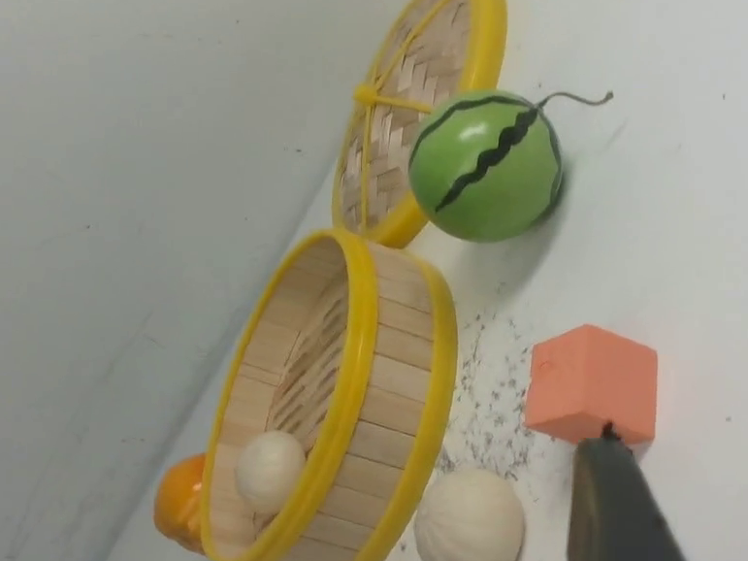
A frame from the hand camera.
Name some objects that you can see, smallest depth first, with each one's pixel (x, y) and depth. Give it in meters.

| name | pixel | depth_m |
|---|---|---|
| orange cube block | [587, 378] | 0.329 |
| green toy watermelon | [485, 165] | 0.414 |
| orange toy pumpkin | [177, 512] | 0.649 |

